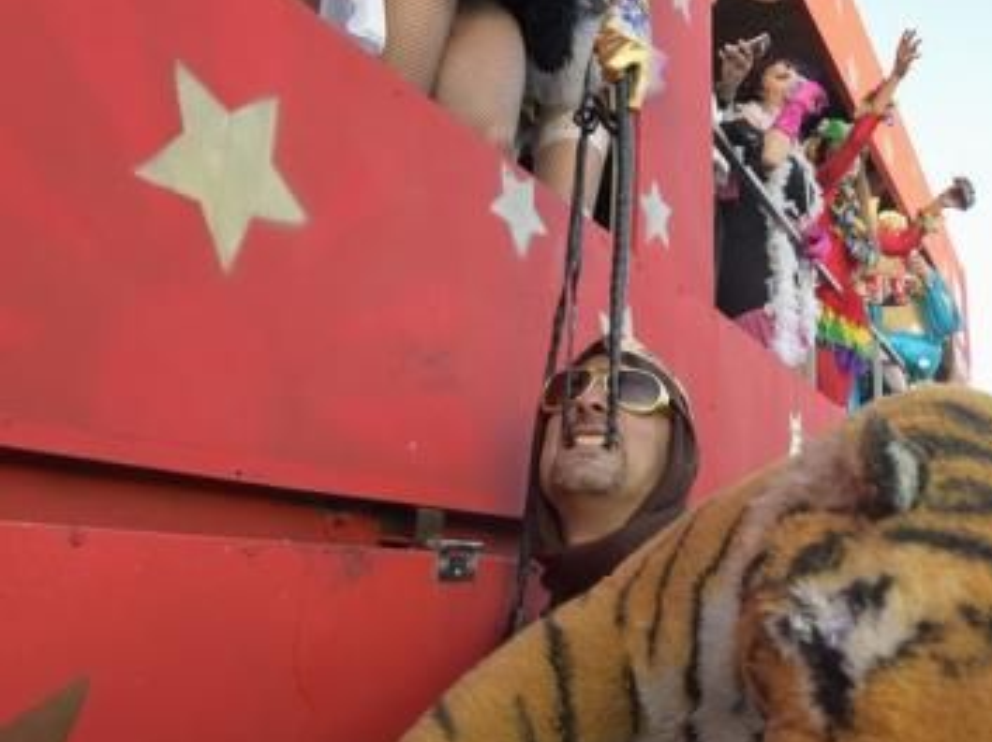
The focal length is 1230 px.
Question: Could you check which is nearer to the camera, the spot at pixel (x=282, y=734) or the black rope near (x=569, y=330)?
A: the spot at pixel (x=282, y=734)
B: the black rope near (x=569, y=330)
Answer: A: the spot at pixel (x=282, y=734)

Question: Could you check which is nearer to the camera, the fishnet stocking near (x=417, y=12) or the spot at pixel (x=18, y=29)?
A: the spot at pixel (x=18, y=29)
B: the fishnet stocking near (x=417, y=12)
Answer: A: the spot at pixel (x=18, y=29)

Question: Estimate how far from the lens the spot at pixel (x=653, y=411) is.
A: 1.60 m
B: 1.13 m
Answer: A: 1.60 m

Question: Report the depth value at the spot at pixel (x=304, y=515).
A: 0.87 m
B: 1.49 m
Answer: B: 1.49 m

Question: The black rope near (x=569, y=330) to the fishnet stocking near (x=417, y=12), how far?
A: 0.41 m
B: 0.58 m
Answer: B: 0.58 m

